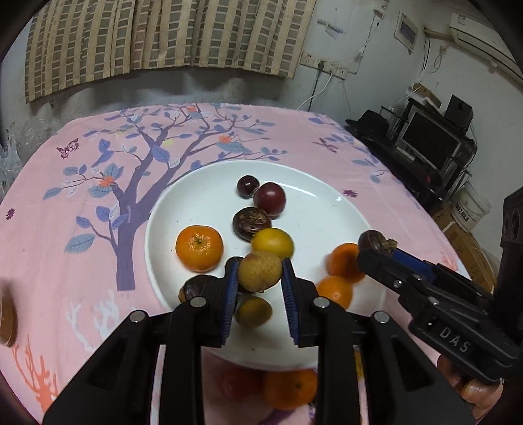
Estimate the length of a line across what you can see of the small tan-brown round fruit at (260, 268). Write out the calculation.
Physical span ≈ 2.4 cm
Endpoints: (260, 251), (260, 292)
Span in the image = 292 − 251 = 41 px
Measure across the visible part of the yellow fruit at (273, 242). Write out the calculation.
Physical span ≈ 3.9 cm
Endpoints: (253, 236), (294, 249)
Span in the image = √((294 − 253)² + (249 − 236)²) = 43 px
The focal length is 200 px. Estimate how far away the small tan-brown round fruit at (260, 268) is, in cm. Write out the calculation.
Depth = focal length × physical span / span in the image = 200 × 2.4 / 41 = 11.7 cm
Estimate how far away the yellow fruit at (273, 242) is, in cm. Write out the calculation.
Depth = focal length × physical span / span in the image = 200 × 3.9 / 43 = 18.1 cm
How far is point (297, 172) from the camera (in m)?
0.287
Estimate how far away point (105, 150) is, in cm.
27.3
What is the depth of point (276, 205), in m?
0.228
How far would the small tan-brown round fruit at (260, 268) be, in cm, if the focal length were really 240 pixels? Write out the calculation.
Depth = focal length × physical span / span in the image = 240 × 2.4 / 41 = 14.0 cm
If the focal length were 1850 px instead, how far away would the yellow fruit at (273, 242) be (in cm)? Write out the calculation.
Depth = focal length × physical span / span in the image = 1850 × 3.9 / 43 = 167.8 cm
